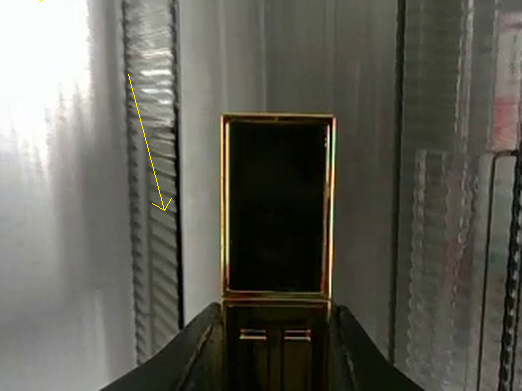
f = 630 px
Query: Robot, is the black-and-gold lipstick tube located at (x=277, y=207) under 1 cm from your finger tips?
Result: no
